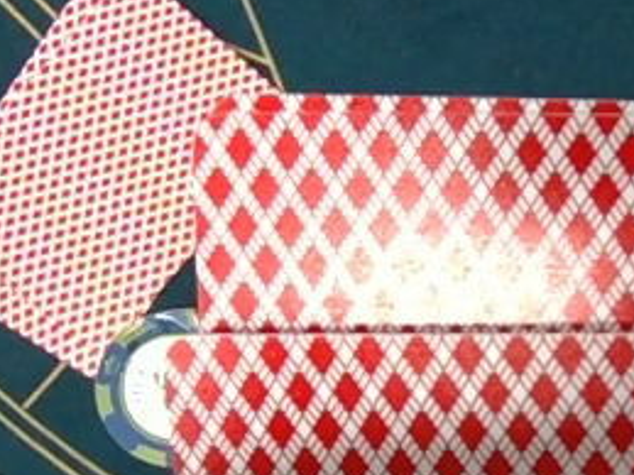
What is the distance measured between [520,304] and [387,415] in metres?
0.01

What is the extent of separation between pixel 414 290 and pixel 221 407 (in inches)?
0.73

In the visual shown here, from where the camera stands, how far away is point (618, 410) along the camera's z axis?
0.08 m

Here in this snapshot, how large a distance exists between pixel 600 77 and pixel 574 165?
23.0cm

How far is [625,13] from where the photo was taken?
302 mm

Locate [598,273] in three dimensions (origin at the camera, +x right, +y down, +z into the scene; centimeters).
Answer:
(2.2, 0.3, 8.1)

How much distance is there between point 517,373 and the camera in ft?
0.27

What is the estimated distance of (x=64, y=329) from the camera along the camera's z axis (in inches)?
12.24

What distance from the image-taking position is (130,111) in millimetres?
315

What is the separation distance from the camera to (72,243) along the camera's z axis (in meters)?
0.31

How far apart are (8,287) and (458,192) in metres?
0.25

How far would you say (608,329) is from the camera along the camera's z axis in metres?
0.08

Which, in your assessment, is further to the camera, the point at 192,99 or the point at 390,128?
the point at 192,99

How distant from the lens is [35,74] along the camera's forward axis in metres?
0.32

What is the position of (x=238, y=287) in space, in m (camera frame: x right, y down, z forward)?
(-0.006, 0.004, 0.090)

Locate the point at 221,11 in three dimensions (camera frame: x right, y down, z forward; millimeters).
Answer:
(-24, -61, 316)

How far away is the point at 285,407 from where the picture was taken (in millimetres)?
87
